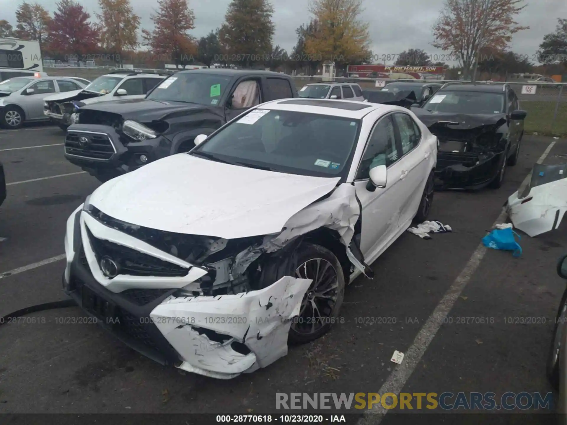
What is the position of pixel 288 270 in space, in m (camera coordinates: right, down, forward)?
(0.03, 0.38, 2.87)

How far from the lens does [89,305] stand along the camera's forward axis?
9.58ft

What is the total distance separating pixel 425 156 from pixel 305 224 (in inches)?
118

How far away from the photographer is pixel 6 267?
4355 mm

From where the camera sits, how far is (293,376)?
2.97 metres

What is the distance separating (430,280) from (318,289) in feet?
5.67

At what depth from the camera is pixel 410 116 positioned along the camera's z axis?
546 cm

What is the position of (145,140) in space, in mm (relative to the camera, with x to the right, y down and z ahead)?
(-1876, -973, 5992)

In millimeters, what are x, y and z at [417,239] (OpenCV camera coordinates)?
(1703, 343, 5598)

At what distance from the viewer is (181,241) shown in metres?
2.73

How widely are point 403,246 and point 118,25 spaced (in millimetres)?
36789

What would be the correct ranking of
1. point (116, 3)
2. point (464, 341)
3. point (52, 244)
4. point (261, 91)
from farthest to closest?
point (116, 3)
point (261, 91)
point (52, 244)
point (464, 341)

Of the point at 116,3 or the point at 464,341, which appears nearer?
the point at 464,341

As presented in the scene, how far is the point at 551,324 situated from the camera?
3762 mm

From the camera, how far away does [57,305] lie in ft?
12.0

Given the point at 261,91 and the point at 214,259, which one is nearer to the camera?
the point at 214,259

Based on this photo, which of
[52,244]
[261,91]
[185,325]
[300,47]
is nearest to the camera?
[185,325]

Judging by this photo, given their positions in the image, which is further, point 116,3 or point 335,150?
point 116,3

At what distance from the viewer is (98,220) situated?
2.99 m

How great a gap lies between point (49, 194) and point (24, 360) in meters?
4.41

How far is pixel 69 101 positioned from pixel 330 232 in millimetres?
11272

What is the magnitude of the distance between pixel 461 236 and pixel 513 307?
1.84 meters

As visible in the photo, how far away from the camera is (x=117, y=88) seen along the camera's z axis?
12.1 metres
